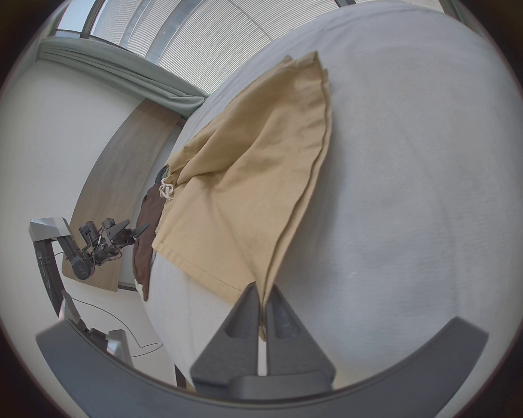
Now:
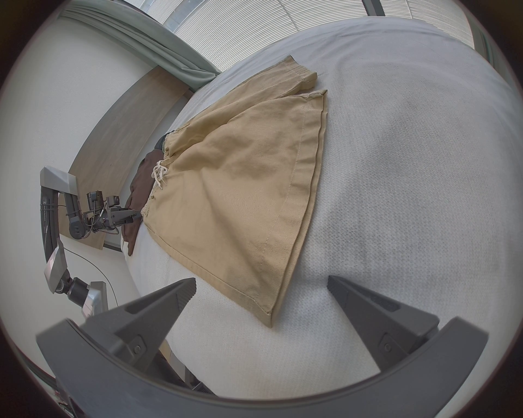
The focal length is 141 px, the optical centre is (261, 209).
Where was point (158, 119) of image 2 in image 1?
[155, 151]
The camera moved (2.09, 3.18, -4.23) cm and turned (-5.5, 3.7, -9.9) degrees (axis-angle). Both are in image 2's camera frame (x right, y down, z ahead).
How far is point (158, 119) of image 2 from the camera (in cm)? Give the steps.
In image 1: (155, 151)
Lens distortion: too large to triangulate
Depth by eye: about 83.4 cm
